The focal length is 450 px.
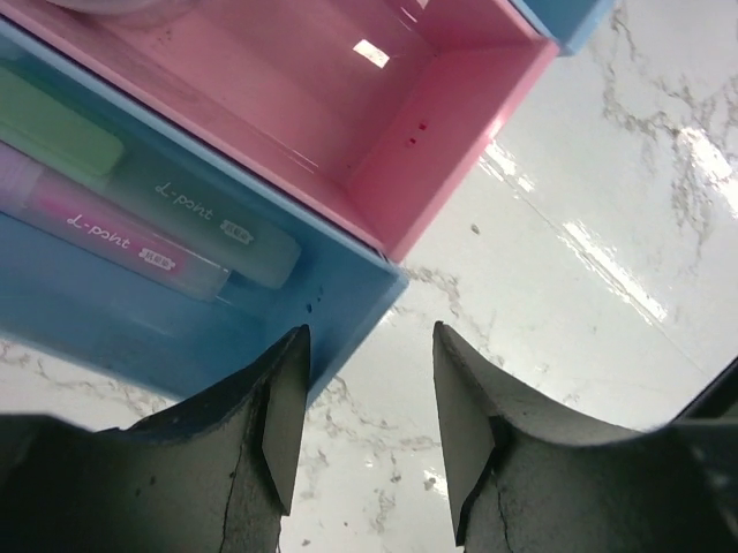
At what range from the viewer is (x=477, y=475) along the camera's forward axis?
8.4cm

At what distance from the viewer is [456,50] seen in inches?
6.51

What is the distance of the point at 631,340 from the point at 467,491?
0.783 feet

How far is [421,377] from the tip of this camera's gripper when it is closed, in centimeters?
11.3

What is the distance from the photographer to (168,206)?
153mm

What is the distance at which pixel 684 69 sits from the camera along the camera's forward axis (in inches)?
8.59

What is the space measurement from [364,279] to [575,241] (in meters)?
0.153

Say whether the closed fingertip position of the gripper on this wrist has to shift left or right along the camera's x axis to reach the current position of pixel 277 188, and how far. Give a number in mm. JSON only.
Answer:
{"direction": "left", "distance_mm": 22}

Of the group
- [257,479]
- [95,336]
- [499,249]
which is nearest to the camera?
[257,479]

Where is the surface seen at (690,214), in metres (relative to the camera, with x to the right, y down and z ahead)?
(0.179, -0.036, 0.255)

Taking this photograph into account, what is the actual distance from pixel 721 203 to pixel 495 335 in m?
0.152

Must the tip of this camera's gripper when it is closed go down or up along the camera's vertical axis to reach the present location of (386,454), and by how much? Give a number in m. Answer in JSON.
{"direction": "down", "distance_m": 0.087}

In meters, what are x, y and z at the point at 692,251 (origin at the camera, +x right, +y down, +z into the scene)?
(0.189, -0.016, 0.267)

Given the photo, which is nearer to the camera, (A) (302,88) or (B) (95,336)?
(B) (95,336)

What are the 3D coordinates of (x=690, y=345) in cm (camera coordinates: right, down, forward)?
(21.1, 4.5, 30.1)

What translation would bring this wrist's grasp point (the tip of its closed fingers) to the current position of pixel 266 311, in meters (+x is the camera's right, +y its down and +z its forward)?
(-0.045, -0.004, 0.044)

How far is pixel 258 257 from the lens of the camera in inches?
6.94

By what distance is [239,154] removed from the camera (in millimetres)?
100

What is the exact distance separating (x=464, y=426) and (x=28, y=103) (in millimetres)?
147

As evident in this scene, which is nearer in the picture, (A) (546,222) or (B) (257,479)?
(B) (257,479)

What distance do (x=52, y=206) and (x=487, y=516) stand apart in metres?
0.147

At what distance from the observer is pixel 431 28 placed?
0.538 feet

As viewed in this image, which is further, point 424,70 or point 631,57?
point 631,57

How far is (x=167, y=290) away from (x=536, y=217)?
0.573 ft

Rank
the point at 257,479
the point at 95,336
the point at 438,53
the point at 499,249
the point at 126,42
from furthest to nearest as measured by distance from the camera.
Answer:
1. the point at 499,249
2. the point at 438,53
3. the point at 126,42
4. the point at 95,336
5. the point at 257,479

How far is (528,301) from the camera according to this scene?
25.1 cm

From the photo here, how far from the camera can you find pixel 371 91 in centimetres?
18.2
